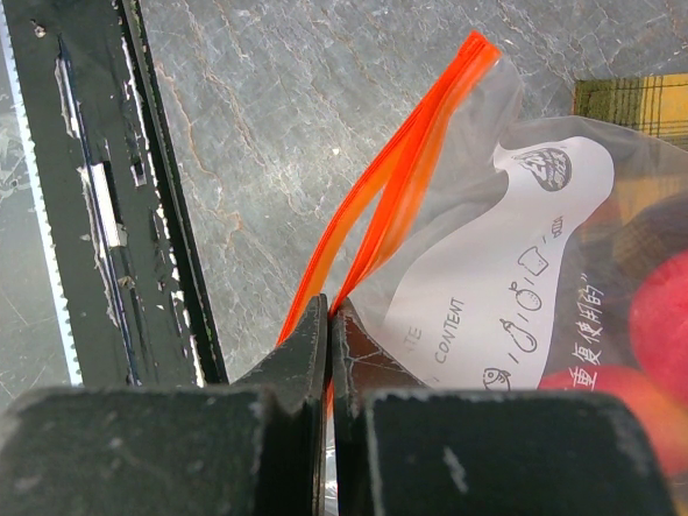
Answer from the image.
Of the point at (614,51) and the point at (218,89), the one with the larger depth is the point at (218,89).
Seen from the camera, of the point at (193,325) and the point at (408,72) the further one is the point at (193,325).
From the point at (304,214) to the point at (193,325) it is 12.1 cm.
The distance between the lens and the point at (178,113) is 34.2 cm.
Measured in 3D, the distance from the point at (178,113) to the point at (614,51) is 29.2 cm.
